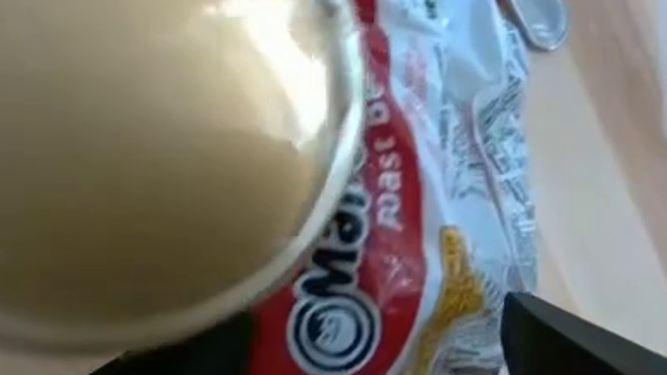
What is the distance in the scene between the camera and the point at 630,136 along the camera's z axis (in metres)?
0.222

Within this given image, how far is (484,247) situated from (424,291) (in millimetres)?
19

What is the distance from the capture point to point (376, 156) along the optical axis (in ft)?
0.322

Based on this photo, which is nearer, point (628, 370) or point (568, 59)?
point (628, 370)

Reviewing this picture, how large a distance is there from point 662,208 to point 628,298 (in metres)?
0.040

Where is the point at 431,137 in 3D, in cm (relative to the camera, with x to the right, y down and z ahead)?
(1.8, -0.9, 10.5)

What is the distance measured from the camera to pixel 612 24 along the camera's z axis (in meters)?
0.223

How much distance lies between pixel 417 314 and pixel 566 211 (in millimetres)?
136

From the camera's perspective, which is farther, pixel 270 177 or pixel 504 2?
pixel 504 2

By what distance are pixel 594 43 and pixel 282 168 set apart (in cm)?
19.5

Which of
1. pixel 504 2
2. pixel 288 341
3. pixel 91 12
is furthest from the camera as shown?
pixel 504 2

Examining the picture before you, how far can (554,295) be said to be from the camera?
205mm

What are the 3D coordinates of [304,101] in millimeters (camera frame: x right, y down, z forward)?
(-3, -10, 66)

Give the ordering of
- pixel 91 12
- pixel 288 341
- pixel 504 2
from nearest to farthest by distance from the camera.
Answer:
pixel 91 12, pixel 288 341, pixel 504 2

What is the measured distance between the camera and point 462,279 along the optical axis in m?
0.101

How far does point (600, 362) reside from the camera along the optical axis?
74mm

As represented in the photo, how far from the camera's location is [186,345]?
7.7cm

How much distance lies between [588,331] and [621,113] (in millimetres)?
162

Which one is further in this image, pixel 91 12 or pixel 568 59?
pixel 568 59

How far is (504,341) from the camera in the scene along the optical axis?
105 mm

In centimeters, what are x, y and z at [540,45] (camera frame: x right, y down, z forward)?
(7.7, -5.2, 21.0)

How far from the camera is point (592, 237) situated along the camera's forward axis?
0.698ft
